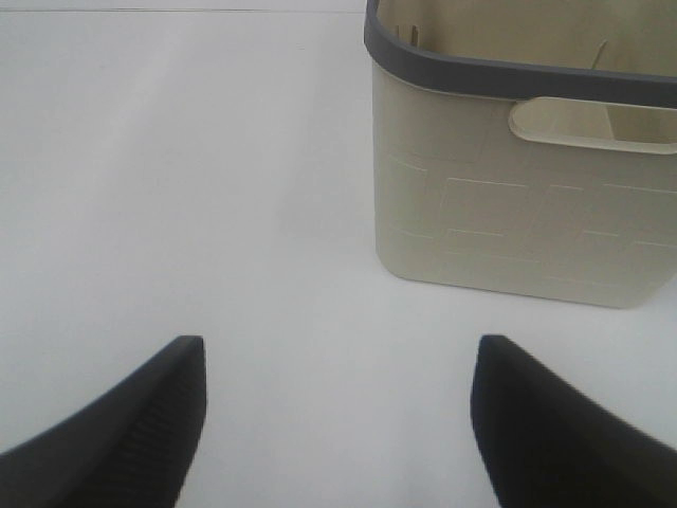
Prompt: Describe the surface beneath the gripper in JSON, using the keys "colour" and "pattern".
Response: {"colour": "white", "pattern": "plain"}

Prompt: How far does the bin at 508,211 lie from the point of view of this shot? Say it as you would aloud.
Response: thirty-three centimetres

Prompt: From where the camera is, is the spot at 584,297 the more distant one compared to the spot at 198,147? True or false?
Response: false

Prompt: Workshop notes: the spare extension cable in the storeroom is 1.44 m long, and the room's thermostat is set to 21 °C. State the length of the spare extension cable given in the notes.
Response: The spare extension cable is 1.44 m long.

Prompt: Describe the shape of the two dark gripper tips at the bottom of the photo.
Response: Tapered with rounded ends

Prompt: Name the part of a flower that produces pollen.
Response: The anther

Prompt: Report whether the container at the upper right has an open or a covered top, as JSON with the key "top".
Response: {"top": "open"}

